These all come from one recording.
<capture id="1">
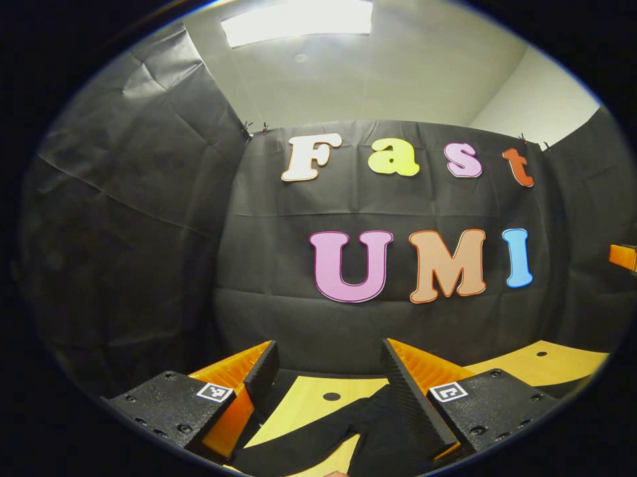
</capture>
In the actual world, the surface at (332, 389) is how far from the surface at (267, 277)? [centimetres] 51.9 cm.
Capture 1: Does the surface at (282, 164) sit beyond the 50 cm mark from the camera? Yep.
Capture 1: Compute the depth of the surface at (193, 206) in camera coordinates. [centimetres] 63.6 cm.
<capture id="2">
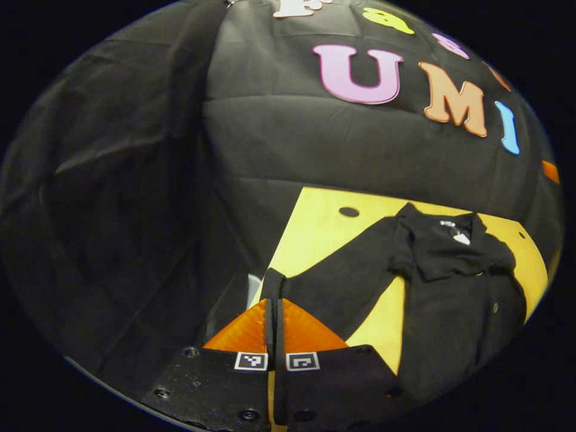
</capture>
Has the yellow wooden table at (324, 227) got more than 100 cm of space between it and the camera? Nope.
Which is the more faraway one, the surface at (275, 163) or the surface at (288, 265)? The surface at (275, 163).
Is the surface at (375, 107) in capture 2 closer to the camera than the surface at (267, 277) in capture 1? Yep.
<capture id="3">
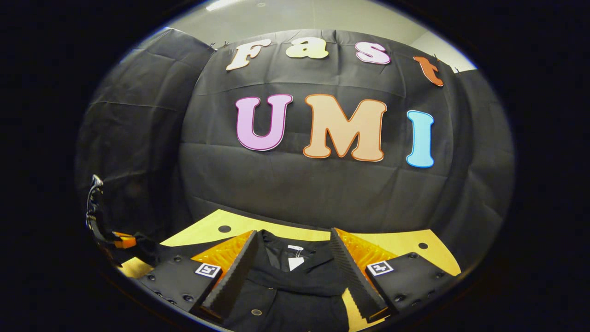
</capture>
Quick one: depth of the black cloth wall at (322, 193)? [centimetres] 63.9 cm.
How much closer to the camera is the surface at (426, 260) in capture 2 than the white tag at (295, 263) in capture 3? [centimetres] 12.4 cm.
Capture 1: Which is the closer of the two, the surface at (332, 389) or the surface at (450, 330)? The surface at (332, 389).
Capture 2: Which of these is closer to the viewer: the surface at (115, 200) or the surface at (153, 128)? The surface at (115, 200).
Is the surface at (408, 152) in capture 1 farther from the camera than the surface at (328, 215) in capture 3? Yep.
